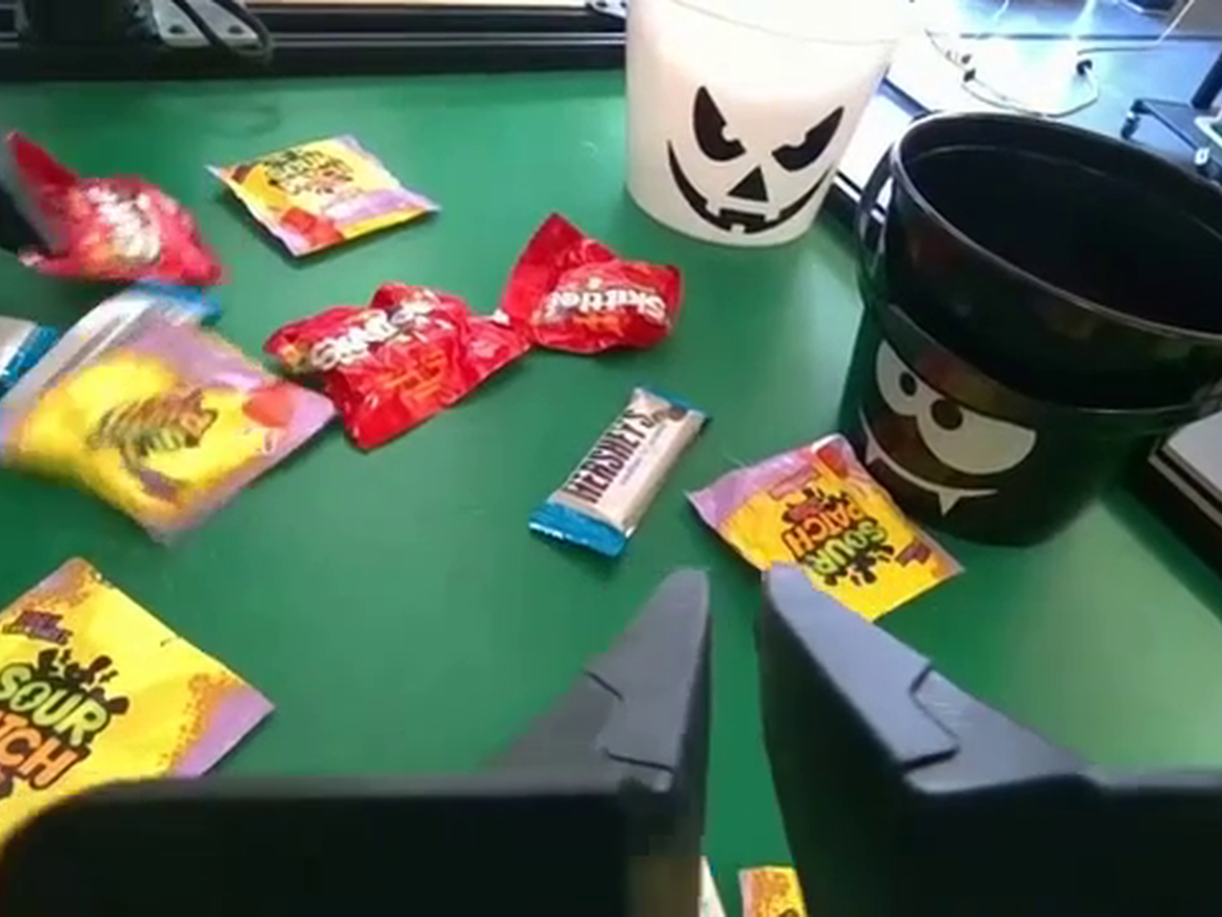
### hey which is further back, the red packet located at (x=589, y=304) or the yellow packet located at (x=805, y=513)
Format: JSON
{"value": "red packet"}

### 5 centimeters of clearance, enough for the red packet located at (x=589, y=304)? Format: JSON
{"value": false}

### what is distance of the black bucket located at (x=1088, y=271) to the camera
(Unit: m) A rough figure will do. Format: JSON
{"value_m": 0.35}

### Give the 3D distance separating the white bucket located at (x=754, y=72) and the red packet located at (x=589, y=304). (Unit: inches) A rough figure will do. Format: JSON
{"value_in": 5}

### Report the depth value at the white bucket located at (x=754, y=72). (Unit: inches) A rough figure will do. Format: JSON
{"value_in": 15}

